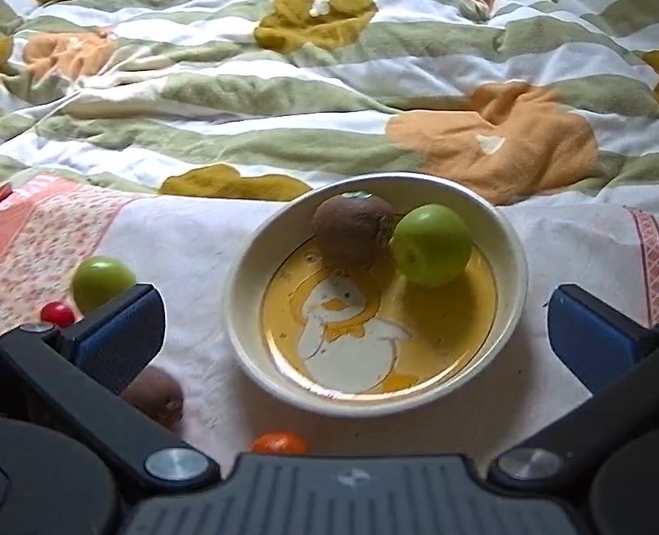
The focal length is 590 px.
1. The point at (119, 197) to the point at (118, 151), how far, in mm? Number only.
430
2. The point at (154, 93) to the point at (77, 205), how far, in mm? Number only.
487
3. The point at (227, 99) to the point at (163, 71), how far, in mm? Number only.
196
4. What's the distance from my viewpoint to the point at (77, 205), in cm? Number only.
56.8
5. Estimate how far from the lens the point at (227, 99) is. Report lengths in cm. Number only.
94.8
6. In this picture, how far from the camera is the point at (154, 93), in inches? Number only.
38.9
